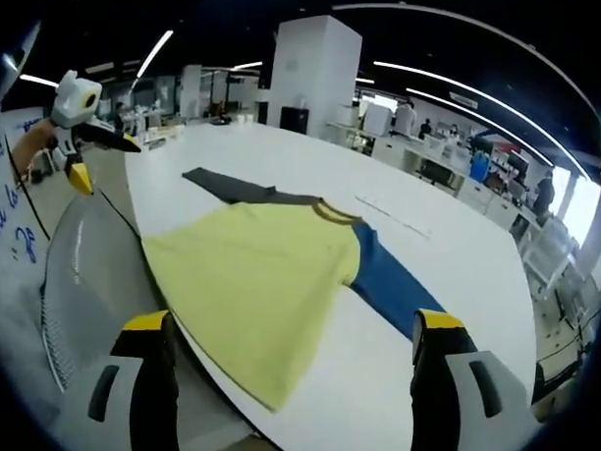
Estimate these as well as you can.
the surface at 132,262 depth estimate: 11.9 inches
the surface at 240,274 distance to camera: 12.6 inches
the surface at 431,263 depth value: 16.2 inches
the surface at 317,133 camera distance: 116.7 inches
Distance (the surface at 358,56, the surface at 317,133): 68.8 inches
the surface at 357,240 camera range: 17.4 inches
far object the surface at 358,56 vs the surface at 223,122: The surface at 358,56
